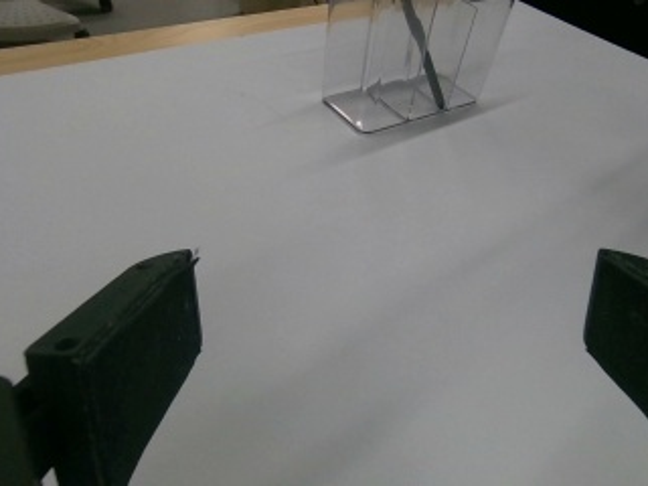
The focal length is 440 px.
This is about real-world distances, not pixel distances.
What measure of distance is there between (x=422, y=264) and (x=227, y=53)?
0.272 m

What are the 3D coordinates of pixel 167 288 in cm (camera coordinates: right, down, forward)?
(-2.8, 0.8, 8.1)

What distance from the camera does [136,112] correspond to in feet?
1.036

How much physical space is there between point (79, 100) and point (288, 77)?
156 mm

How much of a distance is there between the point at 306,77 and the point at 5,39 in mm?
1611

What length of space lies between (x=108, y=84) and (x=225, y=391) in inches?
10.61

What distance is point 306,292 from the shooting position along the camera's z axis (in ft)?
0.719

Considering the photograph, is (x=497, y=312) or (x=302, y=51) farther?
(x=302, y=51)

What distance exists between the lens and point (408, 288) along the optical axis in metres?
0.225

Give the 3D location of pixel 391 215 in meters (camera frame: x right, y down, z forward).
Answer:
(0.041, -0.016, 0.262)

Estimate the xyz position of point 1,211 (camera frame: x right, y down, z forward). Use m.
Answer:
(-0.171, -0.017, 0.240)

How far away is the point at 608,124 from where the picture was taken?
1.192 feet

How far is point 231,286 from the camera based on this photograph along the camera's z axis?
218mm

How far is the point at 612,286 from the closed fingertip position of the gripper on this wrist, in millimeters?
51

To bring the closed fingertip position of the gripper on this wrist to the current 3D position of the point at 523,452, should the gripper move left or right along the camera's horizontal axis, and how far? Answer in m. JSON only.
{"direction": "right", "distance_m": 0.065}

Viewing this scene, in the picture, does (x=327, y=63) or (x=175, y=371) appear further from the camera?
(x=327, y=63)

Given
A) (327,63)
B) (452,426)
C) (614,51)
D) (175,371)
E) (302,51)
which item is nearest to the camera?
(175,371)

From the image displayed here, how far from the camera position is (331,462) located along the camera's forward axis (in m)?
0.165

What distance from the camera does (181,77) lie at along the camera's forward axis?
13.93 inches

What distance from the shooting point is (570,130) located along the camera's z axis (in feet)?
1.150

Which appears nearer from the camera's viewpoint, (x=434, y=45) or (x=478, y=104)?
(x=434, y=45)

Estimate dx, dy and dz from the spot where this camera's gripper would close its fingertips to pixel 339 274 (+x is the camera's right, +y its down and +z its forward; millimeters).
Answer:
(-7, 9, 115)

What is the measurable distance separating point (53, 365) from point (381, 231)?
0.676 ft

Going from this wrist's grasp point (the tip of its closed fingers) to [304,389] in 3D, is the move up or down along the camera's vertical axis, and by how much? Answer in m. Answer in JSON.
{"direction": "down", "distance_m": 0.054}

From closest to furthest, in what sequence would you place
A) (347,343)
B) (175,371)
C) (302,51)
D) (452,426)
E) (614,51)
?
(175,371), (452,426), (347,343), (302,51), (614,51)

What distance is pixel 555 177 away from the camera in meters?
0.305

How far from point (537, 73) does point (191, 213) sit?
1.195 feet
